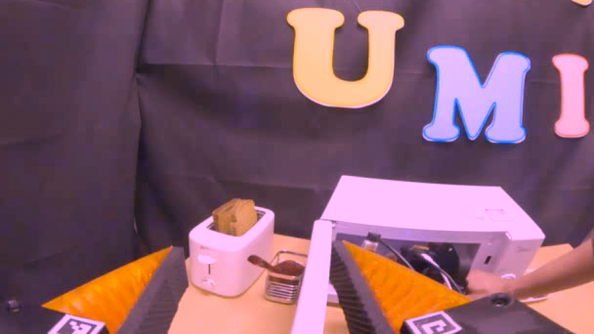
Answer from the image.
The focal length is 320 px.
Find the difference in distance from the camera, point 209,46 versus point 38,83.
0.330m

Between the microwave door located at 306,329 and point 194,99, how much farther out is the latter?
0.624m

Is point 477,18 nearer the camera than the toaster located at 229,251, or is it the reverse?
The toaster located at 229,251

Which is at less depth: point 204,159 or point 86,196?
Point 86,196

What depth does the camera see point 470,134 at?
0.866m

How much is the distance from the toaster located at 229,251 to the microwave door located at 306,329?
0.324m

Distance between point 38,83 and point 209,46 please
0.550m

